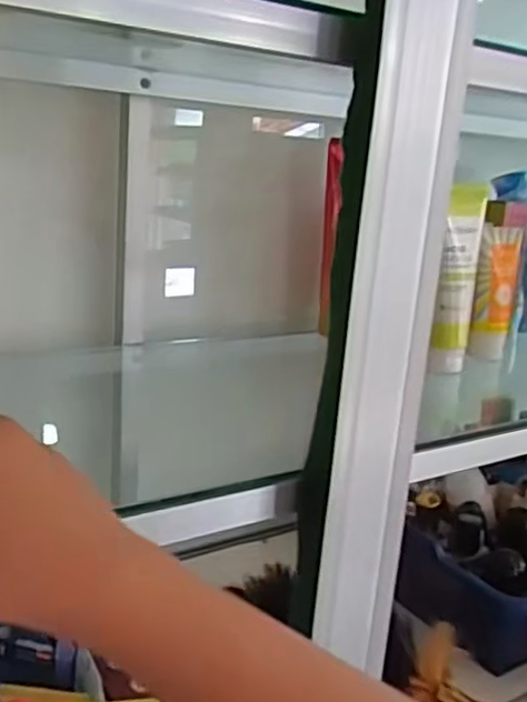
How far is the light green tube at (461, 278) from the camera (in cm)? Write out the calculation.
Opposite edges: (473, 183), (441, 373)
Real size ≈ 16.3 cm
Size in pixels = √((473 - 441)² + (373 - 183)²) = 193 px
Focal length ≈ 730 px
Distance = focal length × real size / size in pixels = 730 × 16.3 / 193 = 61.7 cm
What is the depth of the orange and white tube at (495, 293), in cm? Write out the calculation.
Opposite edges: (505, 226), (488, 361)
Real size ≈ 12.4 cm
Size in pixels = √((505 - 488)² + (361 - 226)²) = 136 px
Distance = focal length × real size / size in pixels = 730 × 12.4 / 136 = 66.6 cm
